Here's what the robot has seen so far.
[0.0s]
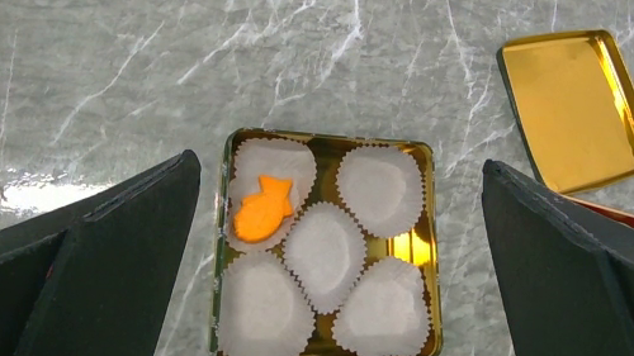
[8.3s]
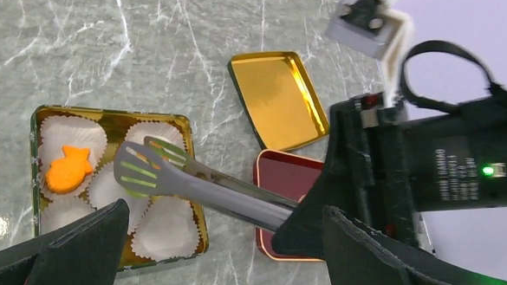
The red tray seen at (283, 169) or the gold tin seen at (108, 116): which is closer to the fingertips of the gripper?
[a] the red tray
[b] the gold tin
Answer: b
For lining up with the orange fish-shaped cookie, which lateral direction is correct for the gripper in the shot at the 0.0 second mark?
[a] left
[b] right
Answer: a
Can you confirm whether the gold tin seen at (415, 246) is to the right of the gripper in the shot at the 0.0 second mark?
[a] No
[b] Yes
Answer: b
